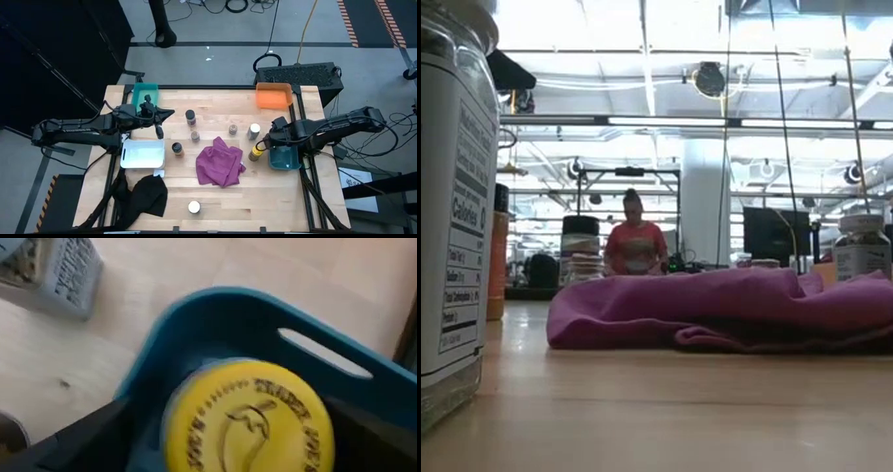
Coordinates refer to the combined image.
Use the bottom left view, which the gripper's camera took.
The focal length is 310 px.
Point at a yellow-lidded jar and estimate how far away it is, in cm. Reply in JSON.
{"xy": [247, 440], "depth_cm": 8.4}
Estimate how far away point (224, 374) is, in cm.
8.7
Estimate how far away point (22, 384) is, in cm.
18.5
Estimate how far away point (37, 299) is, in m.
0.129
